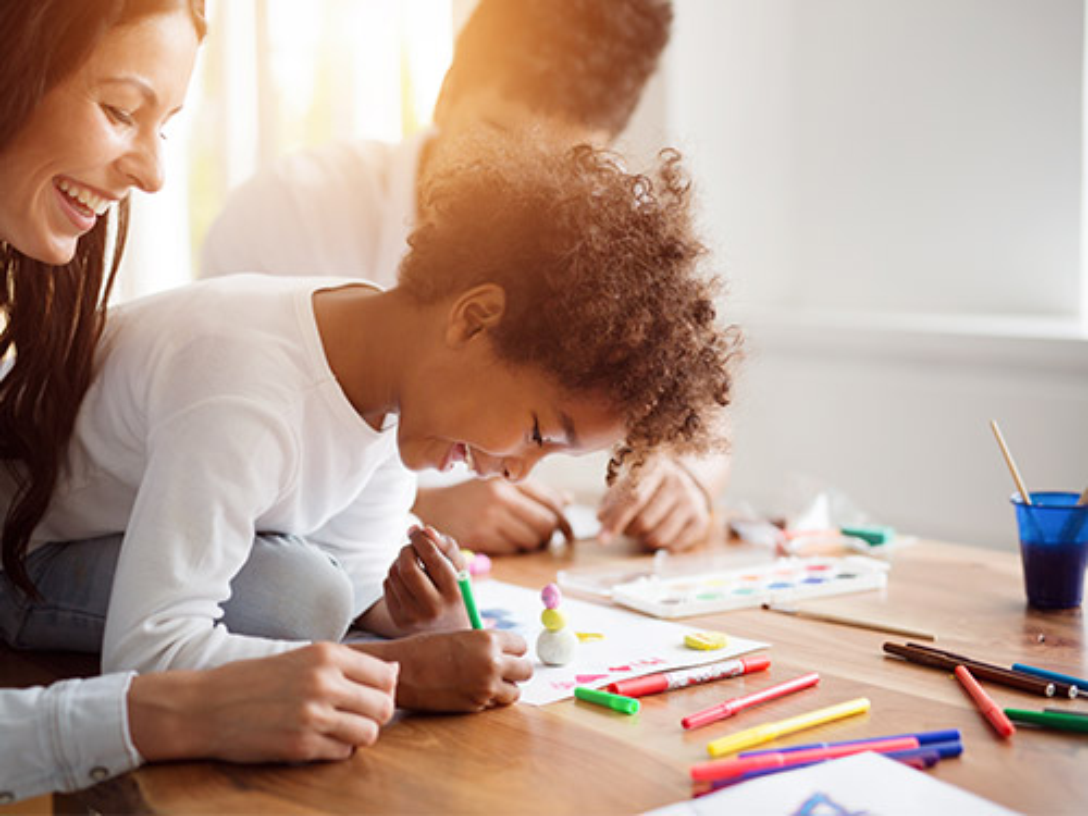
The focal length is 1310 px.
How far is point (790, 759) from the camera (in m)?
0.914
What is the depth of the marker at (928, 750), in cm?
94.6
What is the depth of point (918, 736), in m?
0.968
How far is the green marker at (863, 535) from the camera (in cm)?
167.4
